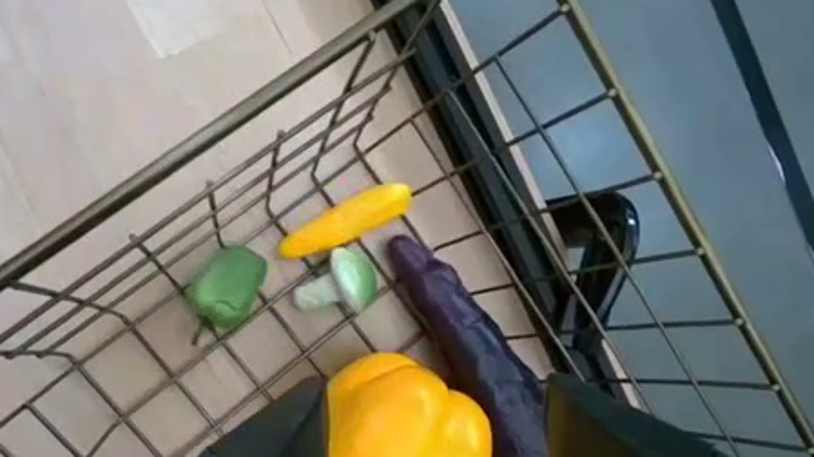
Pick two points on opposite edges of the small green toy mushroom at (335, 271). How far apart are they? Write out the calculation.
Real size ≈ 2.3 cm
Edges: (335, 301), (336, 248)
Size in the image = sqrt((336 - 335)^2 + (301 - 248)^2) = 53 px
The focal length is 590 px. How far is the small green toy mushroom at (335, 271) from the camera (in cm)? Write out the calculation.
Depth = focal length * real size / size in the image = 590 * 2.3 / 53 = 25.6 cm
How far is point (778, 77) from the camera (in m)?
1.456
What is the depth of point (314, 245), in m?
0.252
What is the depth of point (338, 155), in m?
0.274
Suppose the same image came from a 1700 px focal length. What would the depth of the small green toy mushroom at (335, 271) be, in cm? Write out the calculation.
Depth = focal length * real size / size in the image = 1700 * 2.3 / 53 = 73.8 cm
